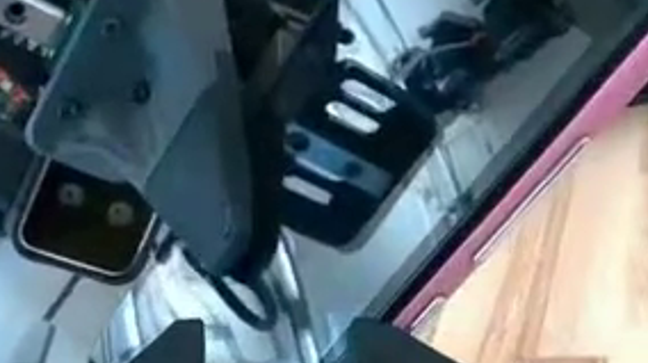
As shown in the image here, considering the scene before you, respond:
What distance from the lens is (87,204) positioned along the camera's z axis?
0.233 metres

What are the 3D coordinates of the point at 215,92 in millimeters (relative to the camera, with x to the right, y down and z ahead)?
(-24, -20, 164)

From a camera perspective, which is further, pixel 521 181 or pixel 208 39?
pixel 208 39

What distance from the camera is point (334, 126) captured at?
15.0 cm

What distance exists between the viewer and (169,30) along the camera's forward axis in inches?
6.75

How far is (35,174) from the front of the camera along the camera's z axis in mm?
222

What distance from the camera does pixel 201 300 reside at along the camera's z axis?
153mm

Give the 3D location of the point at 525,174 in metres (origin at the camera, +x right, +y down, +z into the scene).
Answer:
(0.029, -0.001, 0.113)

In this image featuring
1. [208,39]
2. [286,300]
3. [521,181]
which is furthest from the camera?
[208,39]

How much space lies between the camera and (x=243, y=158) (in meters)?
0.159

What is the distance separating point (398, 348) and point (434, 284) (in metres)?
0.023

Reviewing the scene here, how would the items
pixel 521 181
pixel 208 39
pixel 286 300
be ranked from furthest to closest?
pixel 208 39 → pixel 286 300 → pixel 521 181

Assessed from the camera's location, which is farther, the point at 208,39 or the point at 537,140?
the point at 208,39

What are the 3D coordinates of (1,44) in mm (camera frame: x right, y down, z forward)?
(-84, -36, 185)

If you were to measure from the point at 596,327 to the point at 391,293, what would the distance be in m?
0.266

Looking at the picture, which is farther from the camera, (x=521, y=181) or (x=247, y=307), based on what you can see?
(x=247, y=307)

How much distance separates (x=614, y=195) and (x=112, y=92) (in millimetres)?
315

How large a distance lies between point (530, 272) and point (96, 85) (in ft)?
0.943

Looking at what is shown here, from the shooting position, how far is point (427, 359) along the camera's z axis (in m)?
0.090

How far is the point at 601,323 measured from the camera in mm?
356

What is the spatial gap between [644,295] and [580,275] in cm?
3.4

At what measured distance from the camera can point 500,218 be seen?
0.114 m
